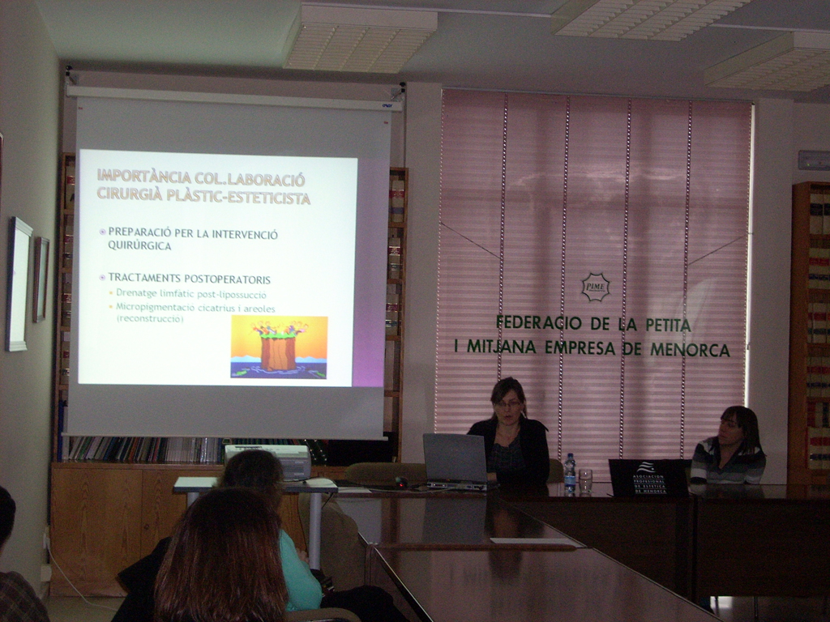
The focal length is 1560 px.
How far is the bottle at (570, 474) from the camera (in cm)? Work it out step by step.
Endpoints: (569, 452), (570, 494)
Actual size ≈ 20.2 cm
Apparent size = sqrt((570 - 569)^2 + (494 - 452)^2) = 42 px
Depth = focal length * actual size / apparent size = 1560 * 20.2 / 42 = 750.3 cm
